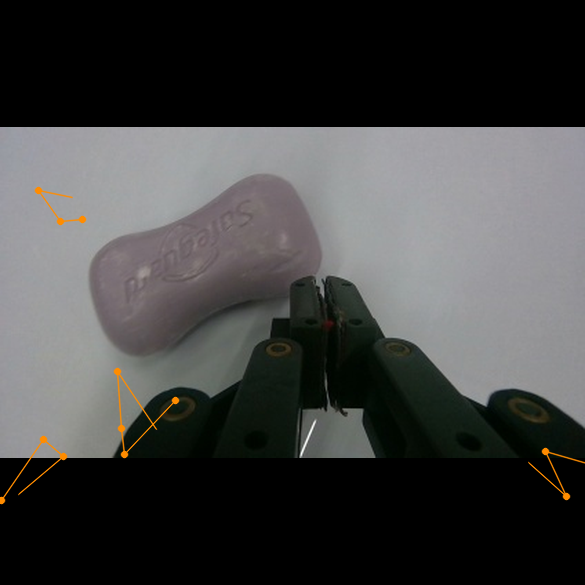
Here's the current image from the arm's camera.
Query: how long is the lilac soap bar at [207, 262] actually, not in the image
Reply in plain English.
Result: Around 3.6 in long.
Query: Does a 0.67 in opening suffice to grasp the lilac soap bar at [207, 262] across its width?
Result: No.
